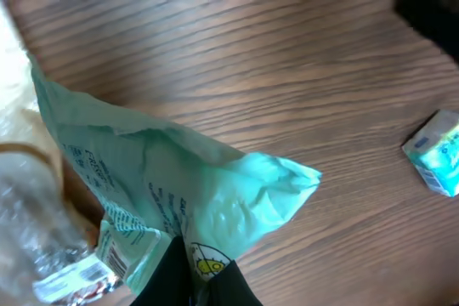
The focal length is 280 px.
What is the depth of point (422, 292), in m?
0.360
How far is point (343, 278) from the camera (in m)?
0.318
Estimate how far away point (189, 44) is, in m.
0.197
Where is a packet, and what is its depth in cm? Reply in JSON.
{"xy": [436, 148], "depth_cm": 24.1}
